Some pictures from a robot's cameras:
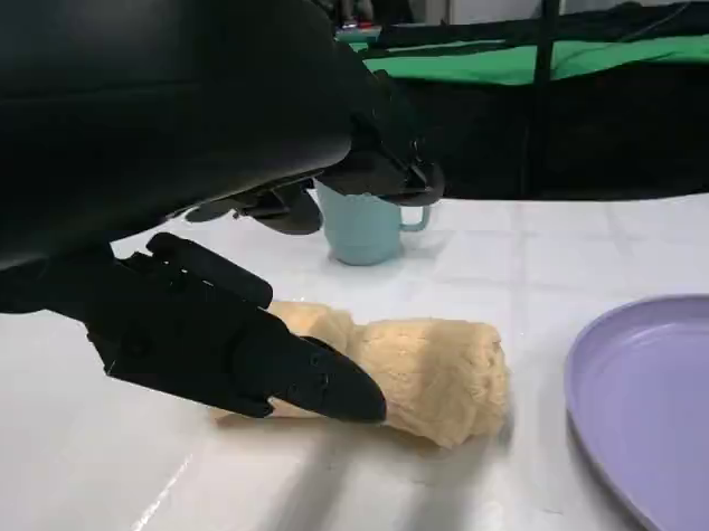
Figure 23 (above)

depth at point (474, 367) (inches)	8
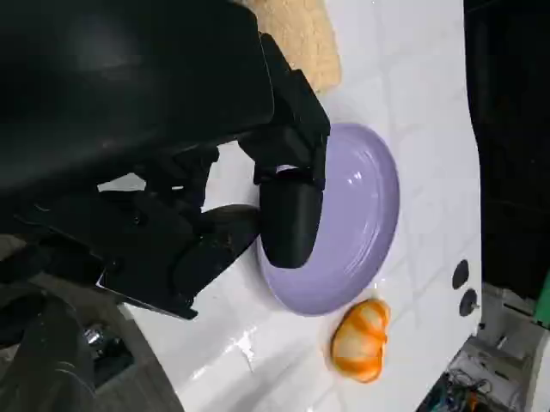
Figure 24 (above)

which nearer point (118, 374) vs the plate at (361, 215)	plate at (361, 215)
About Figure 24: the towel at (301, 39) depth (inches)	9
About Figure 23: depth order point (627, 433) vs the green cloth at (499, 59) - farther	green cloth at (499, 59)
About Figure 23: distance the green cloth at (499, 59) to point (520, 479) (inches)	29
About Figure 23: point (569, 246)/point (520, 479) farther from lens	point (569, 246)
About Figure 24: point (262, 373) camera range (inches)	14
